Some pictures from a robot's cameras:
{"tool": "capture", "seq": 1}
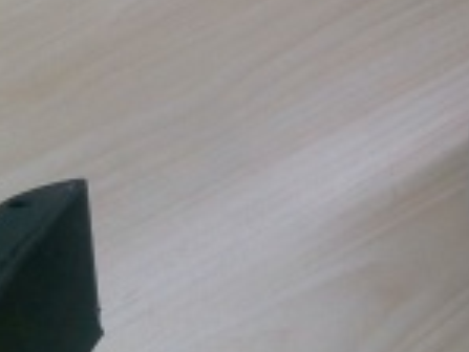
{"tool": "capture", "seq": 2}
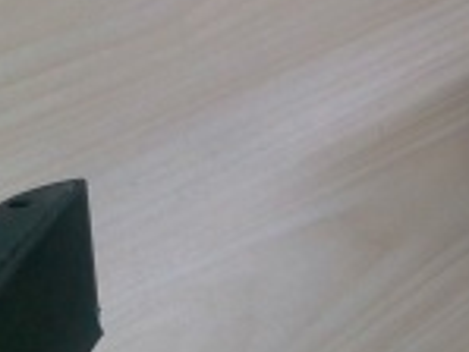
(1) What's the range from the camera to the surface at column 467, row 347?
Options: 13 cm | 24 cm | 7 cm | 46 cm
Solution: 24 cm
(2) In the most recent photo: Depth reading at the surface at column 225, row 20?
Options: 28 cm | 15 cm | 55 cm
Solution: 28 cm
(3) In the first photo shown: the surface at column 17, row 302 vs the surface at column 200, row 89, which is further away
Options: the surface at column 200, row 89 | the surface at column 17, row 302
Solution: the surface at column 200, row 89
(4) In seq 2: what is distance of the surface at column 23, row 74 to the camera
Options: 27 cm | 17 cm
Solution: 27 cm
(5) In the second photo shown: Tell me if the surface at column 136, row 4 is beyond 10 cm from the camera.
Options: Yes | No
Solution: Yes
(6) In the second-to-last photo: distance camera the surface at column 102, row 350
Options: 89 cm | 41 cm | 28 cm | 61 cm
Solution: 28 cm
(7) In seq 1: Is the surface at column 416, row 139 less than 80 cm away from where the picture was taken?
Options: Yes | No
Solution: Yes
